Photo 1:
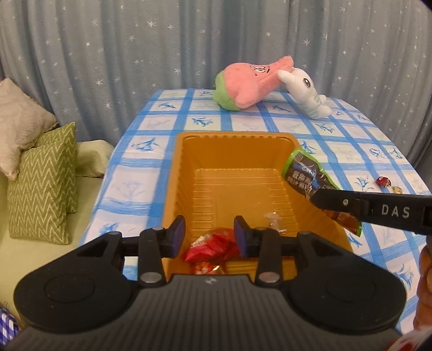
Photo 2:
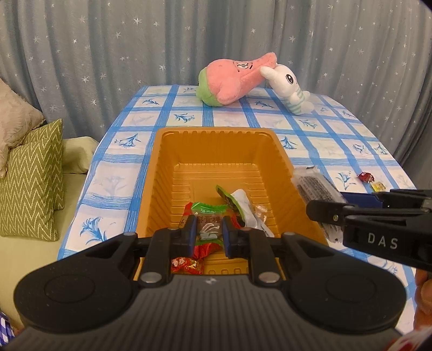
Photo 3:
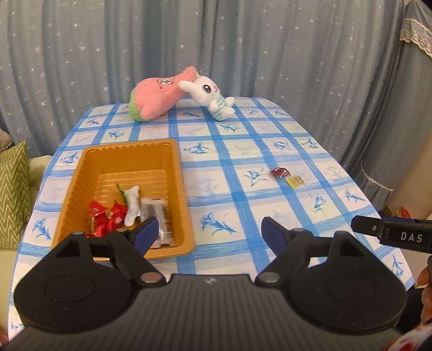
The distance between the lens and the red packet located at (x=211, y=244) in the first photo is 229 mm.
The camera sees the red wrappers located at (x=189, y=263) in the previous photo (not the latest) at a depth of 222 mm.
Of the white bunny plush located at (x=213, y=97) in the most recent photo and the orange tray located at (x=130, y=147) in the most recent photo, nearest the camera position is the orange tray.
